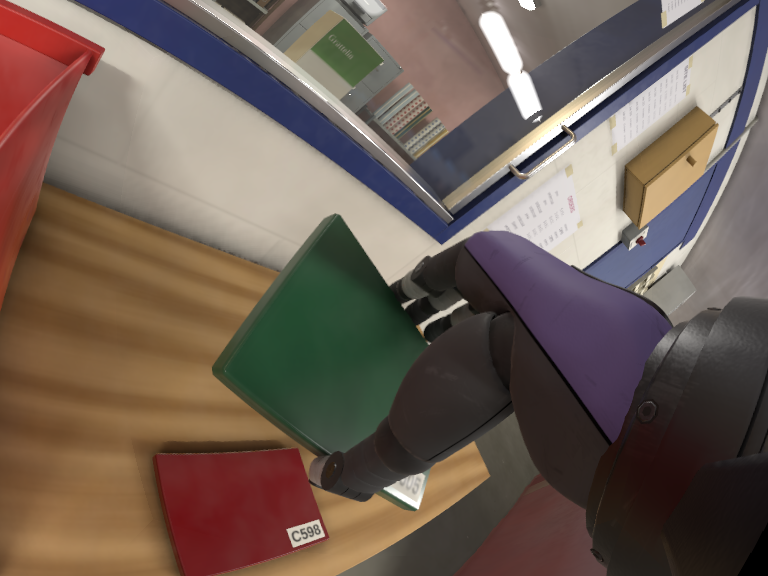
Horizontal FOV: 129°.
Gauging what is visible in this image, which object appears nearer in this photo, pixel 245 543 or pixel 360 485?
pixel 360 485

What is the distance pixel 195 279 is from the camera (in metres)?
0.347

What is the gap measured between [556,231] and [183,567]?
89.1cm

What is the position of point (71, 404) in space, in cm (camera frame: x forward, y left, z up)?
(16.5, 22.9, -8.5)

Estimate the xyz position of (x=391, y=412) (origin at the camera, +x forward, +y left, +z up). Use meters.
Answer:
(0.098, -0.002, -0.037)

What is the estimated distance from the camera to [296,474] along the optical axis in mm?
286

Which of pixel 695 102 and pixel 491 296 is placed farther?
pixel 695 102

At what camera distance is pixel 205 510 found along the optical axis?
19.5cm

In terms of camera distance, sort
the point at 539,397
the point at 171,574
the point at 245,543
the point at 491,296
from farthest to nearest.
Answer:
the point at 245,543 → the point at 171,574 → the point at 491,296 → the point at 539,397

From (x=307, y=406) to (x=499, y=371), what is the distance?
3.24 inches

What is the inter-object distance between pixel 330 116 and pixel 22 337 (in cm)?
36.1

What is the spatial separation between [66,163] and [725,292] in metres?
3.181

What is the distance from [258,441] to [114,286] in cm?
20.3

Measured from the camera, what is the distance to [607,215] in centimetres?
80.4

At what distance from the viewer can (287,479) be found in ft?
0.901

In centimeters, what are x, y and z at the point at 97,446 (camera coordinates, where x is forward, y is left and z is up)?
(16.6, 20.7, -11.4)

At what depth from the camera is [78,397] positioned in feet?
0.568

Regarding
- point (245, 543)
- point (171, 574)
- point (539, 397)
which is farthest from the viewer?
point (245, 543)

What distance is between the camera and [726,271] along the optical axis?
1.504 meters

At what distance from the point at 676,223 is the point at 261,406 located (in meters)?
1.773

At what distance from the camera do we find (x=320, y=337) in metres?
0.143

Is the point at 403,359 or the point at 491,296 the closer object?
the point at 491,296

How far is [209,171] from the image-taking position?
13.19 inches
